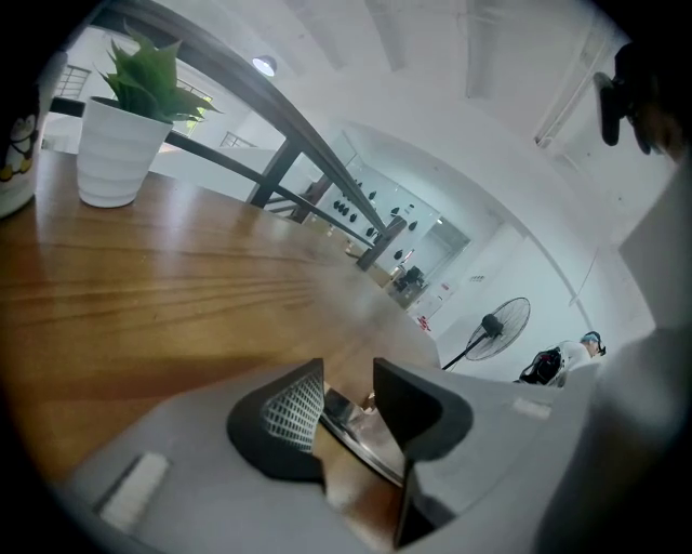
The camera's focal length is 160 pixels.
Where along the depth axis is the clip at x=356, y=422, counting from the camera?
A) 0.06 m
B) 0.10 m
C) 0.02 m
D) 0.04 m
-> B
Give me the depth of the spot at x=496, y=277.
A) 1.45 m
B) 0.52 m
C) 0.87 m
D) 0.31 m
-> A
Which is closer to where the photo was taken from, the spot at x=357, y=290 or the spot at x=399, y=381?
A) the spot at x=399, y=381
B) the spot at x=357, y=290
-> A
Report the point-to-point distance between the spot at x=455, y=157 and the clip at x=356, y=422.
A) 1.21 m
B) 2.44 m
-> B
Please tell me the depth of the spot at x=356, y=144 as seen from the camera.
A) 1.45 m
B) 3.14 m
C) 0.67 m
D) 6.81 m
-> B
